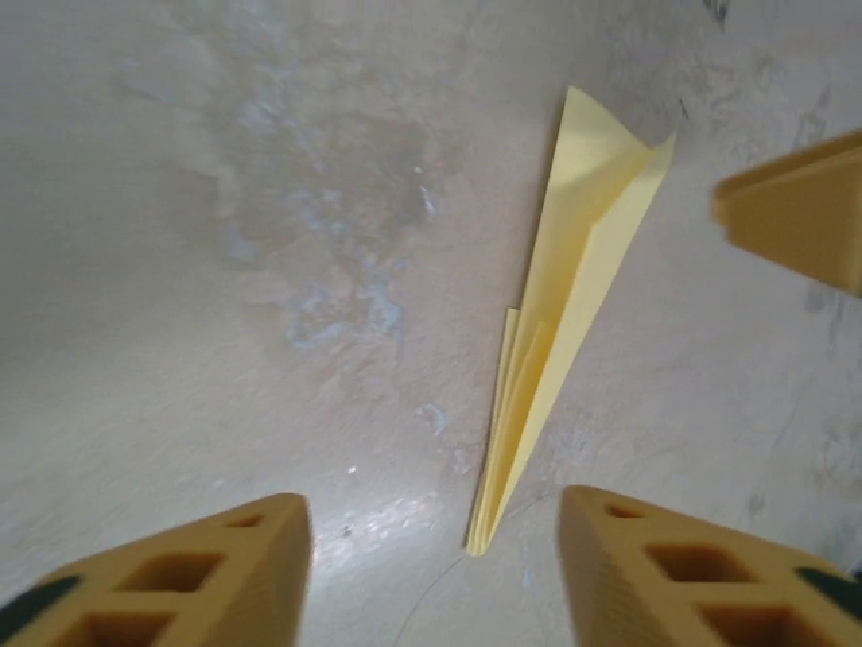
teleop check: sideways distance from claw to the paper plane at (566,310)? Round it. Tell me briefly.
6 centimeters right, roughly.
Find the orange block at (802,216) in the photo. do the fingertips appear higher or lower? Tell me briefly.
In the photo, the fingertips appear lower than the orange block at (802,216).
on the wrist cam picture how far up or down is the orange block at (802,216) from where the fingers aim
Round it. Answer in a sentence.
You need 4 centimeters up.
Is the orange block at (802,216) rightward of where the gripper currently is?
Yes.
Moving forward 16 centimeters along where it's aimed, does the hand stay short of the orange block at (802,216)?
No.
